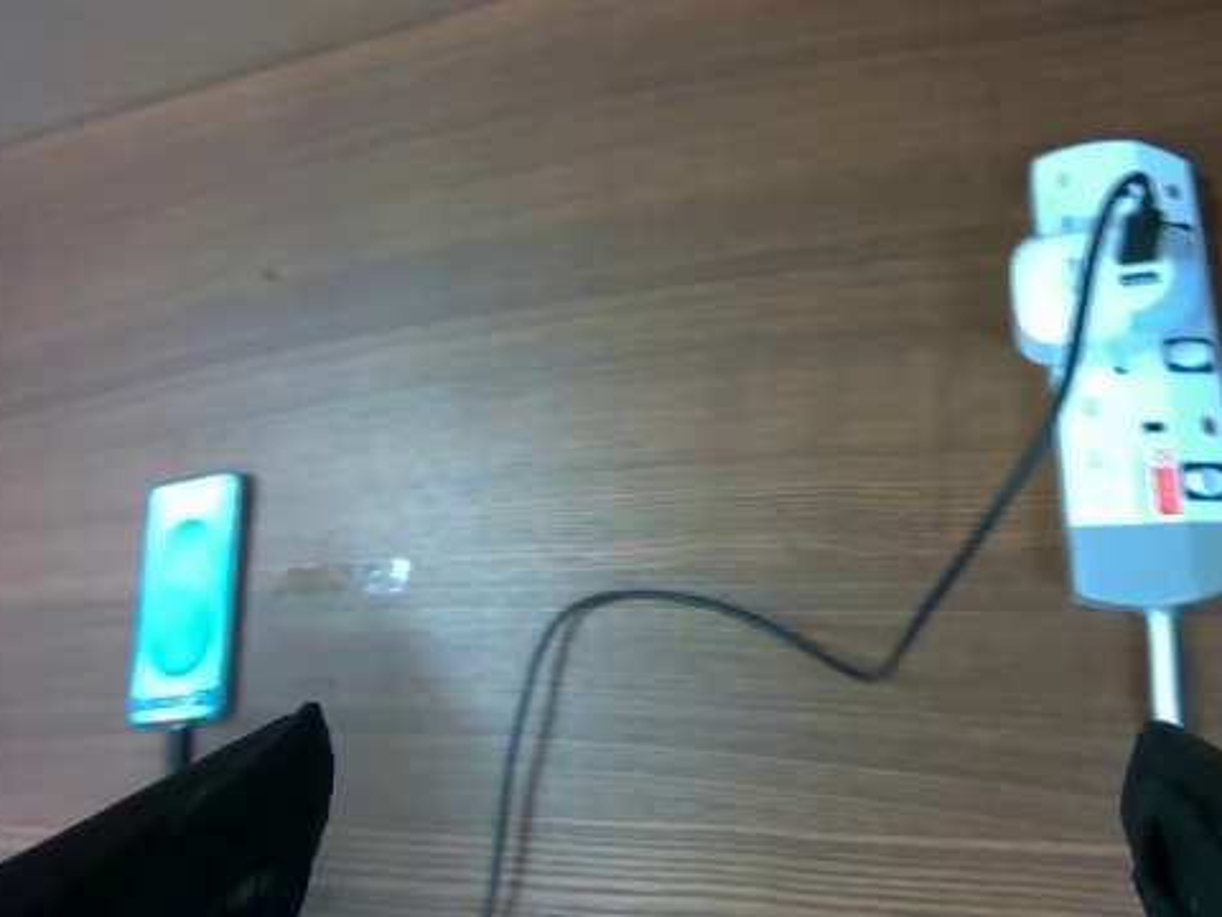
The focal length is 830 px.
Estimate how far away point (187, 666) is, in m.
0.47
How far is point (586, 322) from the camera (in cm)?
45.9
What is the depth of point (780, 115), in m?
0.46
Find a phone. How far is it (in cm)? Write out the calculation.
Pixel: (189, 597)
Edges: (178, 723), (200, 477)
Size in the image = √((200 − 178)² + (723 − 477)²) = 247 px
Real size ≈ 14.4 cm
Distance = focal length × real size / size in the image = 830 × 14.4 / 247 = 48.4 cm
